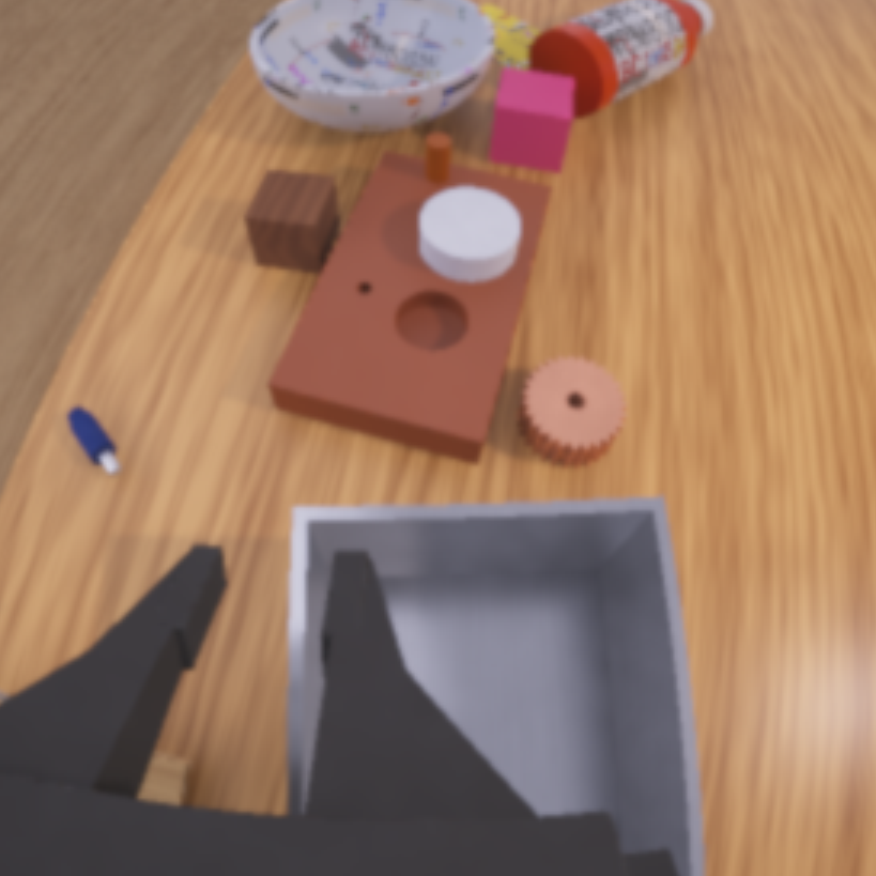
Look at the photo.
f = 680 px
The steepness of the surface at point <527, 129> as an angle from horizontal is 89°.
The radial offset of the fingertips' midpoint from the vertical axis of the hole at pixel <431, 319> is 130 mm.
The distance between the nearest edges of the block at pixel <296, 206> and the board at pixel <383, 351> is 7 mm.
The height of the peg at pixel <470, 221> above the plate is 14 mm.
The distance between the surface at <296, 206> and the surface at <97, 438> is 128 mm.
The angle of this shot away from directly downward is 27°.
